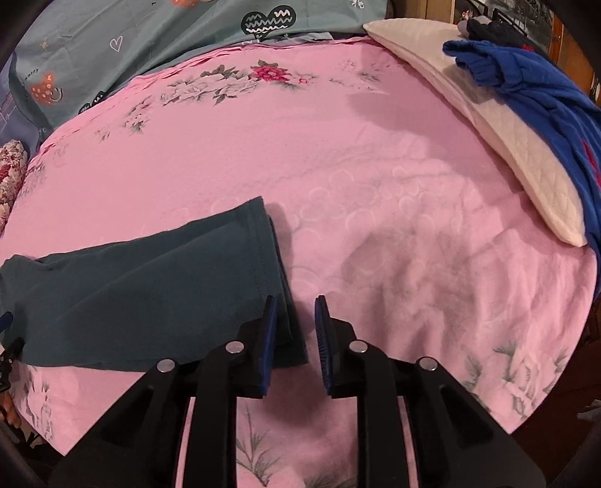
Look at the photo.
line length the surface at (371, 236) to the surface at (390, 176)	7.5 centimeters
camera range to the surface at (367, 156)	21.5 centimeters
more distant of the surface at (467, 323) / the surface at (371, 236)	the surface at (371, 236)
